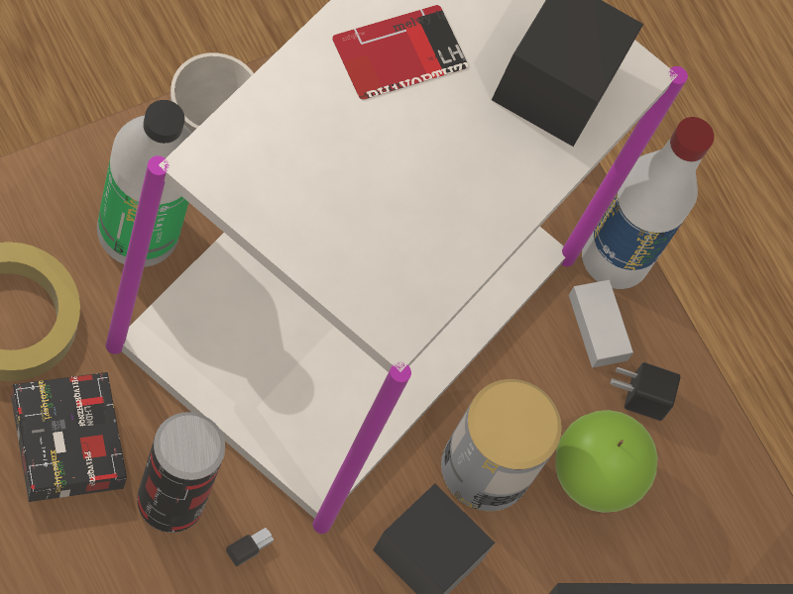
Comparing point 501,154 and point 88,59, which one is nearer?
point 501,154

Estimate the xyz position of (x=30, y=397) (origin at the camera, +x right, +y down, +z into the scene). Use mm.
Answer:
(-284, 78, 2039)

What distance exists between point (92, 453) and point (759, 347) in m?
1.168

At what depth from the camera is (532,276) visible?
217.8 cm

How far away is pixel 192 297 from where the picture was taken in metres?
2.113

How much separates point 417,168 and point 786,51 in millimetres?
1416

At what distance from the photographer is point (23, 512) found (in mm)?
2031

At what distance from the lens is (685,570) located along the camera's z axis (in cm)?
211.6

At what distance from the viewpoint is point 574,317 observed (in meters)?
2.187

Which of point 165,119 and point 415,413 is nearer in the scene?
point 165,119

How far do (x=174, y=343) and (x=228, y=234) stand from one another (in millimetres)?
308

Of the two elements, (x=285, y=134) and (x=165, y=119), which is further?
(x=165, y=119)

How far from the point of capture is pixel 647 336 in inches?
86.32

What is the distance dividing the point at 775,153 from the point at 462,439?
1.175 m

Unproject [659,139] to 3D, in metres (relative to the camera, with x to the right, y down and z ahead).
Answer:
(0.309, -0.185, 3.082)

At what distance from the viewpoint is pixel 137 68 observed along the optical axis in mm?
2989

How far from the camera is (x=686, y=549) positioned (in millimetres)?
2123
